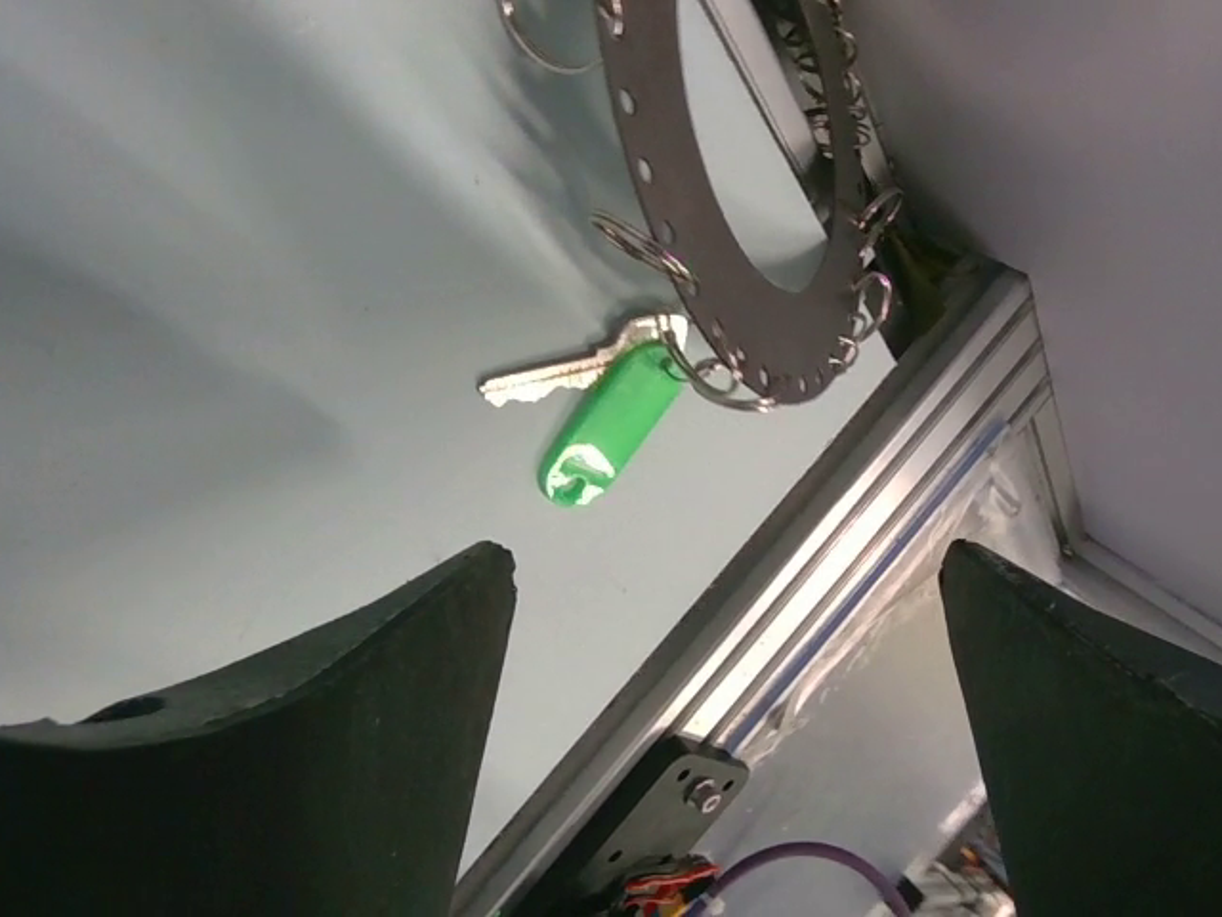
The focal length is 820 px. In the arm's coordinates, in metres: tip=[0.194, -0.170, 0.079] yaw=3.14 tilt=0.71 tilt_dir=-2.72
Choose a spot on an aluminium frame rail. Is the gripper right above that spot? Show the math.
Aluminium frame rail: at (867, 556)
Going straight down, the gripper lands at: (546, 400)
Offset right in the image: about 0.132 m
Offset up in the image: about -0.129 m
Image right, in the arm's axes = (cos(yaw), sin(yaw)) = (cos(3.14), sin(3.14)) = (-1.000, 0.002)
Image up, in the arm's axes = (-sin(yaw), cos(yaw)) = (-0.002, -1.000)
Move = offset right * image right + offset up * image up = 0.132 * (-1.000, 0.002) + (-0.129) * (-0.002, -1.000) = (-0.132, 0.129) m
Target = tip + move = (0.194, -0.170) + (-0.132, 0.129) = (0.062, -0.041) m
Distance to move = sqrt((-0.132)^2 + 0.129^2) = 0.185 m
Lined up (within 0.02 m)? 0.185 >= 0.02, so no
